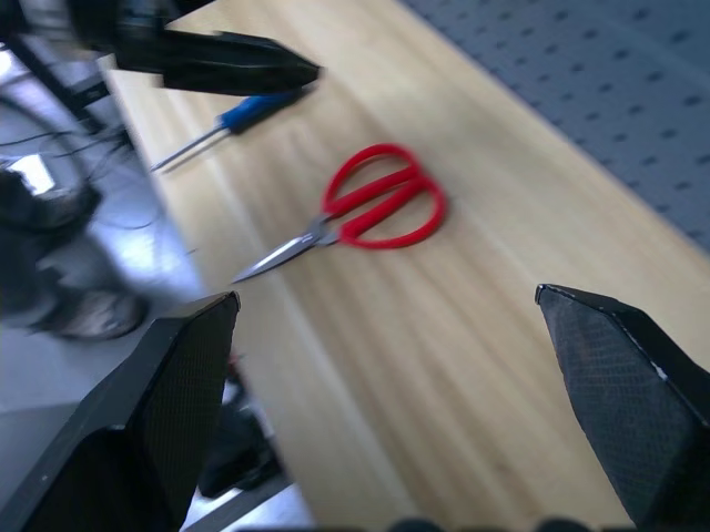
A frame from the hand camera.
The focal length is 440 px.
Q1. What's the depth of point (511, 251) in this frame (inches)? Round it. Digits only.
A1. 12

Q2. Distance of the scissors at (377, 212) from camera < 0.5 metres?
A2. Yes.

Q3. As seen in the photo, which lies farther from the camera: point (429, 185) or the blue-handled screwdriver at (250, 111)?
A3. blue-handled screwdriver at (250, 111)

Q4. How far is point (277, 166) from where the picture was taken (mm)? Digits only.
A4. 366

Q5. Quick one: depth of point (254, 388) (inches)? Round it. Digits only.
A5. 11

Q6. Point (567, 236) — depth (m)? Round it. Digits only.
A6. 0.30

